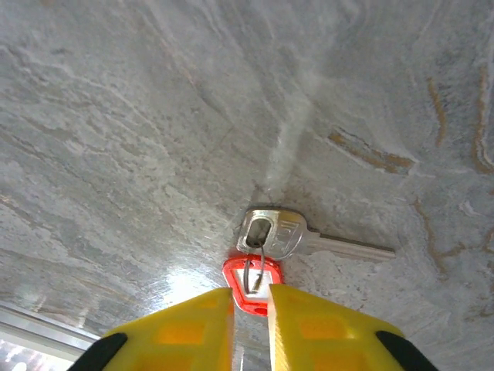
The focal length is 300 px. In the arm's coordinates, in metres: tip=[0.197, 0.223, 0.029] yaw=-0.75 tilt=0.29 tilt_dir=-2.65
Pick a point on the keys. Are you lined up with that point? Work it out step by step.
Keys: pixel (272, 273)
Where the gripper would land: (255, 252)
Gap right in the picture ≈ 0.007 m
Gap up in the picture ≈ -0.013 m
Picture right, in the arm's axes = (cos(yaw), sin(yaw)) = (cos(-0.75), sin(-0.75)) = (0.732, -0.682)
Picture up, in the arm's axes = (-sin(yaw), cos(yaw)) = (0.682, 0.732)
Move = gap right · picture right + gap up · picture up = 0.007 · (0.732, -0.682) + (-0.013) · (0.682, 0.732) = (-0.004, -0.014) m
New position = tip + move = (0.197, 0.223) + (-0.004, -0.014) = (0.193, 0.209) m
Distance to move = √((-0.004)² + (-0.014)²) = 0.015 m
Lined up (within 0.02 m)? 0.015 < 0.02, so yes
